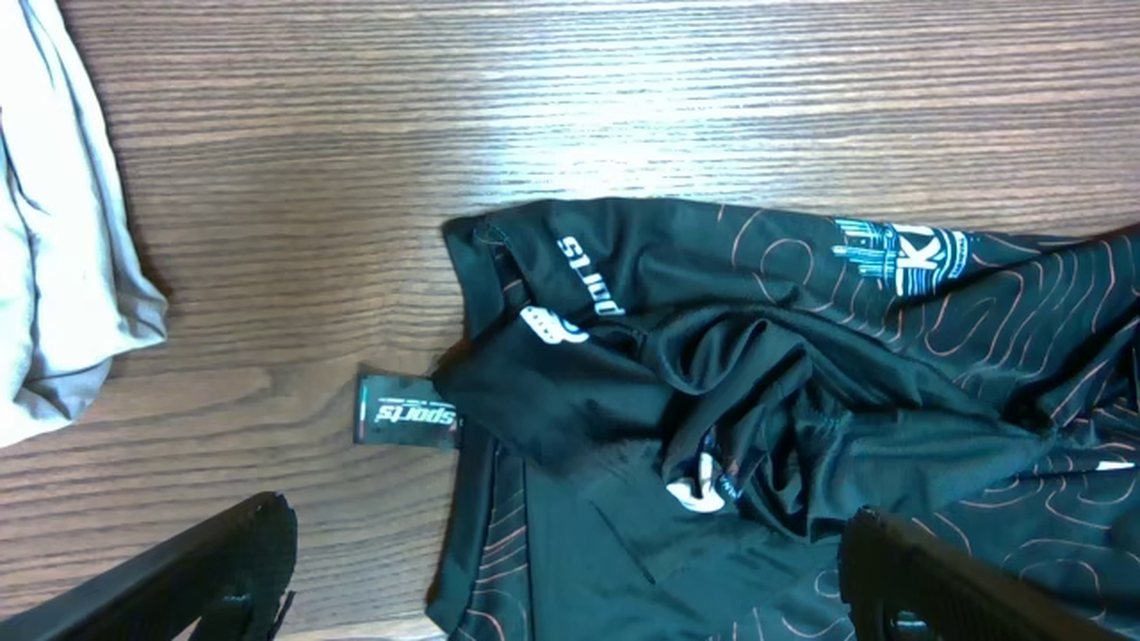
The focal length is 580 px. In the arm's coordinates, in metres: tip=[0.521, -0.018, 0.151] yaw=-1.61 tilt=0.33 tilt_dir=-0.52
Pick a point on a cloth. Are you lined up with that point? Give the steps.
Cloth: at (81, 301)
Where the gripper would land: (513, 347)
Error right in the image ~ -0.143 m
Error up in the image ~ 0.024 m
Image right, in the arm's axes = (cos(yaw), sin(yaw)) = (cos(-1.61), sin(-1.61)) = (-0.039, -0.999)
Image up, in the arm's axes = (-sin(yaw), cos(yaw)) = (0.999, -0.039)
Move = error right * image right + error up * image up = -0.143 * (-0.039, -0.999) + 0.024 * (0.999, -0.039) = (0.030, 0.142) m
New position = tip + move = (0.521, -0.018) + (0.030, 0.142) = (0.551, 0.124) m
Distance to move = sqrt(0.030**2 + 0.142**2) = 0.145 m
Lined up (within 0.02 m)? 0.145 >= 0.02, so no
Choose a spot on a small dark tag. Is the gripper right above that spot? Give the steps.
Small dark tag: at (405, 417)
Where the gripper would land: (513, 347)
Error right in the image ~ -0.046 m
Error up in the image ~ -0.031 m
Image right, in the arm's axes = (cos(yaw), sin(yaw)) = (cos(-1.61), sin(-1.61)) = (-0.039, -0.999)
Image up, in the arm's axes = (-sin(yaw), cos(yaw)) = (0.999, -0.039)
Move = error right * image right + error up * image up = -0.046 * (-0.039, -0.999) + (-0.031) * (0.999, -0.039) = (-0.029, 0.047) m
New position = tip + move = (0.521, -0.018) + (-0.029, 0.047) = (0.492, 0.029) m
Distance to move = sqrt((-0.029)**2 + 0.047**2) = 0.055 m
Lined up (within 0.02 m)? 0.055 >= 0.02, so no
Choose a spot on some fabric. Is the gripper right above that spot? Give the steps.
Fabric: at (884, 364)
Where the gripper would land: (513, 347)
Error right in the image ~ 0.165 m
Error up in the image ~ -0.010 m
Image right, in the arm's axes = (cos(yaw), sin(yaw)) = (cos(-1.61), sin(-1.61)) = (-0.039, -0.999)
Image up, in the arm's axes = (-sin(yaw), cos(yaw)) = (0.999, -0.039)
Move = error right * image right + error up * image up = 0.165 * (-0.039, -0.999) + (-0.010) * (0.999, -0.039) = (-0.016, -0.164) m
New position = tip + move = (0.521, -0.018) + (-0.016, -0.164) = (0.505, -0.182) m
Distance to move = sqrt((-0.016)**2 + (-0.164)**2) = 0.165 m
Lined up (within 0.02 m)? 0.165 >= 0.02, so no
